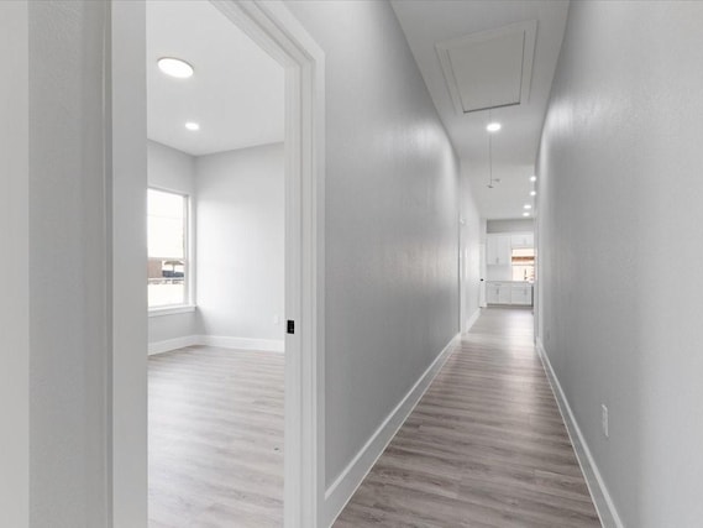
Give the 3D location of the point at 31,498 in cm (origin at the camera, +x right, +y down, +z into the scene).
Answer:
(-55, 40, 65)

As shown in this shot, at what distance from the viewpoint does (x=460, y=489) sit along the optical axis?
1.89m

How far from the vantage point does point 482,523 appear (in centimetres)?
164

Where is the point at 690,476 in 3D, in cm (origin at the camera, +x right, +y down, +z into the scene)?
(83, 52, 87)

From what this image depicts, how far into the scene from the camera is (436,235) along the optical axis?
418 centimetres

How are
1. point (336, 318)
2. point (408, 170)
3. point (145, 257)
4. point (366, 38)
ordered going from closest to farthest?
1. point (145, 257)
2. point (336, 318)
3. point (366, 38)
4. point (408, 170)

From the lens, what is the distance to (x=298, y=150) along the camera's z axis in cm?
152

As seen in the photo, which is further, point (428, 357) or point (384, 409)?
point (428, 357)

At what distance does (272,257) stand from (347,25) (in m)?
3.82

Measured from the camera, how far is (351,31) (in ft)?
6.32

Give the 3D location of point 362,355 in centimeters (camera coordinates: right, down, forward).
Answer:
(7, 51, 203)

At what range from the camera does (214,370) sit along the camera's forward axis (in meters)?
4.32

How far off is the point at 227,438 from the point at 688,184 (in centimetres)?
276

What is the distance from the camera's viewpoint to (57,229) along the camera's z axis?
2.23 ft

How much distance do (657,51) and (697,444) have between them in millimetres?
1075

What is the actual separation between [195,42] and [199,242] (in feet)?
11.2

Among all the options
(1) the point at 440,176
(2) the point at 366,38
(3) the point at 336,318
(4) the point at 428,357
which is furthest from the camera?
(1) the point at 440,176

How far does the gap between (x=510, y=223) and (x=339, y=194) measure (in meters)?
12.0

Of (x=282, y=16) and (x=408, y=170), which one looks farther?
(x=408, y=170)

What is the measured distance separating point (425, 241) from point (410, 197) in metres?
0.71

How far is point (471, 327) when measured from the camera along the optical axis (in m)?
7.42

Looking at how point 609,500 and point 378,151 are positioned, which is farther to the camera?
point 378,151

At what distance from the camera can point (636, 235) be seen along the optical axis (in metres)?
1.22
